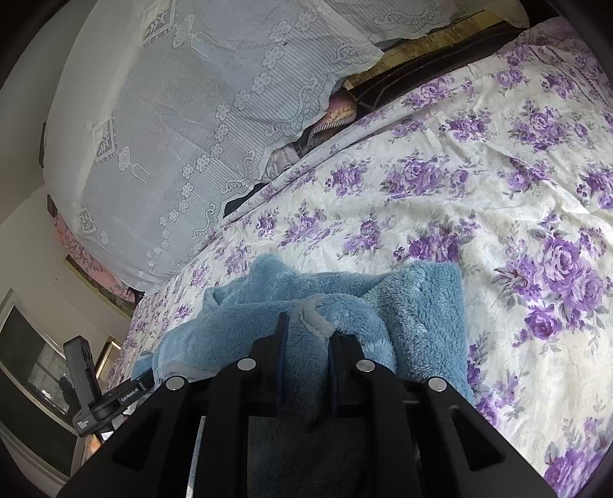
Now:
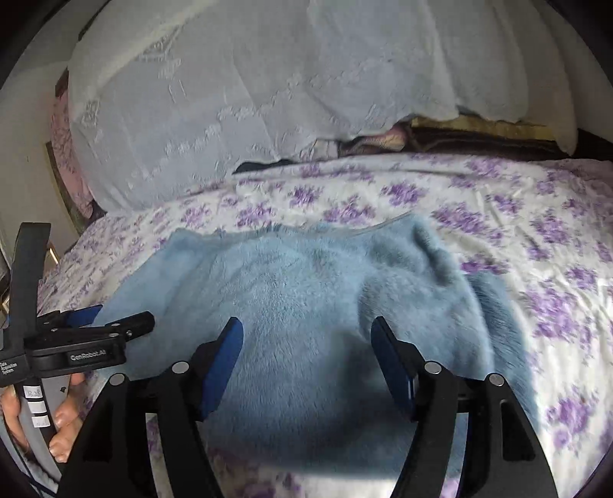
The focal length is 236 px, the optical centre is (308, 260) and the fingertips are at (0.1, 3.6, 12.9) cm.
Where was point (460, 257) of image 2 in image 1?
[409, 236]
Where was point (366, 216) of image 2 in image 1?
[319, 220]
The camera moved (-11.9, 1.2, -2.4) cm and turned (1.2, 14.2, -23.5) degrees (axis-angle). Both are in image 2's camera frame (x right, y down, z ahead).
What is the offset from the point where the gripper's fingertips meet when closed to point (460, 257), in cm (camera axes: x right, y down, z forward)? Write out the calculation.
Same point in image 1: (409, 236)
Lens distortion: too large to triangulate
Depth ≈ 20.1 cm
Right of the camera ≈ 15.2 cm
Down from the camera ≈ -0.3 cm
From the fingertips = (right, down, depth) − fingertips = (15.2, -0.3, 20.1) − (0.1, 3.6, 12.9) = (15.1, -3.9, 7.2) cm
If I closed now, would that point be between the fingertips? no
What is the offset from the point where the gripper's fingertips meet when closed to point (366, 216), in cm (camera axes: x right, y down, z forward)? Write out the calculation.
Same point in image 1: (319, 220)
Lens distortion: small
Corrected for the turn = (319, 220) rotated by (-1.2, -14.2, 23.5) degrees = (276, 220)
Disparity in x = 276 − 366 = -90 px
Pixels from centre = 276 − 308 = -32 px
Depth = (focal length × move right − pixels from centre × move ahead) ÷ disparity = (236 × (-11.9) − (-32) × (-2.4)) ÷ (-90) = (-2808.4 − 76.8) ÷ (-90) = -2885.2 ÷ (-90) = 32.1 cm
Right of the camera ≈ 8.1 cm
Down from the camera ≈ -6.2 cm
From the fingertips = (right, down, depth) − fingertips = (8.1, -6.2, 32.1) − (0.1, 3.6, 12.9) = (8.0, -9.8, 19.2) cm
If I closed now, would that point be between the fingertips? no
